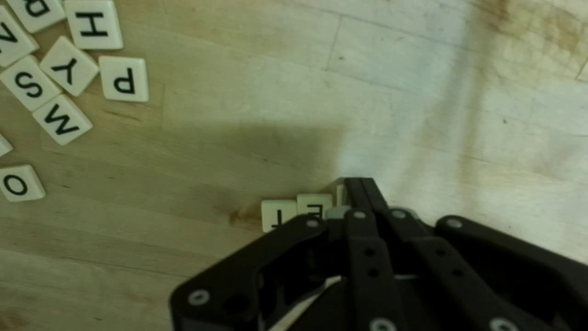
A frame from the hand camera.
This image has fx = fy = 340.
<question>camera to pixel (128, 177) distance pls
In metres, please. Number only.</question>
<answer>0.173</answer>
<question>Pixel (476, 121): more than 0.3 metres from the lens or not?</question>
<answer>no</answer>
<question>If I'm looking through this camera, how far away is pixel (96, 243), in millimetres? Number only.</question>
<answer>192</answer>
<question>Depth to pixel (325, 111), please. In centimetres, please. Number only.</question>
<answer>15.8</answer>
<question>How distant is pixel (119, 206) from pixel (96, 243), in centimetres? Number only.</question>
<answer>3.1</answer>
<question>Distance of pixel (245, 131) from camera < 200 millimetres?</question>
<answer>yes</answer>
